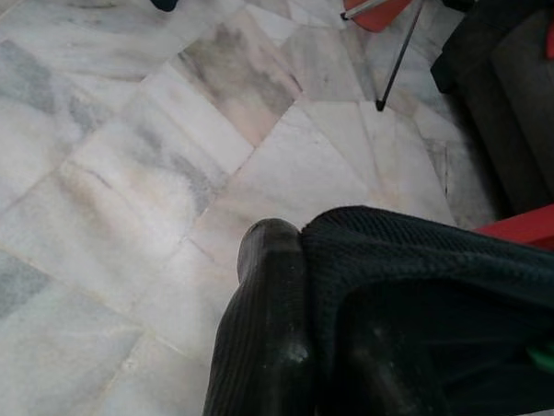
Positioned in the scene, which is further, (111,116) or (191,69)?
(191,69)

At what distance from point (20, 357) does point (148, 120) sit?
483mm

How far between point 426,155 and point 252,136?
1.861 feet

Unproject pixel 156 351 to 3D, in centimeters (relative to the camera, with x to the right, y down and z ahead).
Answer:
(-20.4, 24.3, 62.7)

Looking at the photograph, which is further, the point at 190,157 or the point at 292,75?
the point at 292,75

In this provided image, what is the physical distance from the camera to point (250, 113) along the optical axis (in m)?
0.90

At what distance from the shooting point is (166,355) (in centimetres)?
63.0

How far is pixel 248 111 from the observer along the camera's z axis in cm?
90.1

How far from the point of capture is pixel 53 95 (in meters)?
0.72

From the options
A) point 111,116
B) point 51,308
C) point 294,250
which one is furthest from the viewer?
point 111,116

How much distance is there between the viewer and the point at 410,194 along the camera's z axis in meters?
1.03

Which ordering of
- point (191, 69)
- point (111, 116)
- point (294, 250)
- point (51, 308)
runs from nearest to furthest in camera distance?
point (294, 250) → point (51, 308) → point (111, 116) → point (191, 69)

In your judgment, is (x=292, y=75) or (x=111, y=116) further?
(x=292, y=75)

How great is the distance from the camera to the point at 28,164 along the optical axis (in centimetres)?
64.9

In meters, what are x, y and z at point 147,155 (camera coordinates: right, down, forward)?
(-0.260, -0.106, 0.751)

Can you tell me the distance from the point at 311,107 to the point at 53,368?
2.623 feet

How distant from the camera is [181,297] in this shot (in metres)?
0.68

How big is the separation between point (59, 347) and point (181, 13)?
799 millimetres

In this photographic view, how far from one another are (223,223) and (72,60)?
0.46 m

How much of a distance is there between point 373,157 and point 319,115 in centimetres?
18.6

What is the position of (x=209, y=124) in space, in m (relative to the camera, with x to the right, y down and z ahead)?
(-0.152, -0.187, 0.842)

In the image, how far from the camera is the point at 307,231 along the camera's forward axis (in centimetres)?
7.6

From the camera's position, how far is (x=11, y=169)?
63.4 cm
